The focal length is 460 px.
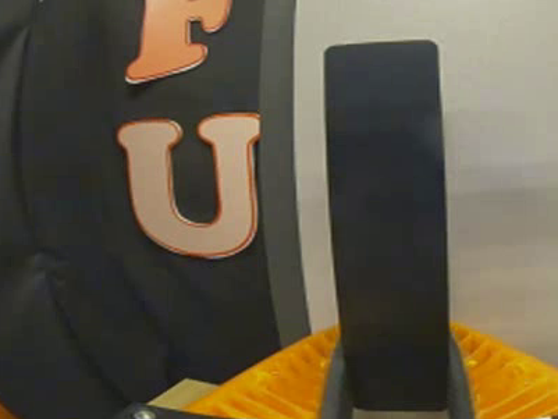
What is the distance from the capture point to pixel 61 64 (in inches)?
19.69

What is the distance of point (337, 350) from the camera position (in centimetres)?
13.5

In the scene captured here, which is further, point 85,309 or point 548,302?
point 85,309

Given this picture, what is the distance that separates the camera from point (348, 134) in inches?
4.75

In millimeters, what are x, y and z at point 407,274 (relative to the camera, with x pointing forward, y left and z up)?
(123, -36, -22)

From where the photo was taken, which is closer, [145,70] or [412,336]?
[412,336]

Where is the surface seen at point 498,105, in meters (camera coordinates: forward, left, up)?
(0.134, -0.074, 0.040)

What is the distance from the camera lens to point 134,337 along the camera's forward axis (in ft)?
1.704

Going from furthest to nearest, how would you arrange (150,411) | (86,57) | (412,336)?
(86,57) > (412,336) > (150,411)

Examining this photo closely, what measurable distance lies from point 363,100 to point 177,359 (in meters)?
0.496

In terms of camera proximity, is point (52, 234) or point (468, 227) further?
point (52, 234)

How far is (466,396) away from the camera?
0.098 meters

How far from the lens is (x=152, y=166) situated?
0.504 metres

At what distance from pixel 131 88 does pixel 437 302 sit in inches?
19.15

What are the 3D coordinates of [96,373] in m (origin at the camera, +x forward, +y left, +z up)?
(0.528, 0.257, -0.250)

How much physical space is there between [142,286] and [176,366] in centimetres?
12.1

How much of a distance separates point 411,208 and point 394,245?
13 mm

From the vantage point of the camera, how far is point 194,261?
50.8 centimetres

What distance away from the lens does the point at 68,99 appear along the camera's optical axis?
0.502 meters

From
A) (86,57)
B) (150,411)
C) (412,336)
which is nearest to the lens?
(150,411)

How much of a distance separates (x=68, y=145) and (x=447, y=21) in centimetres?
49.0

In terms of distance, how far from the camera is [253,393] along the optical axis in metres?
0.111
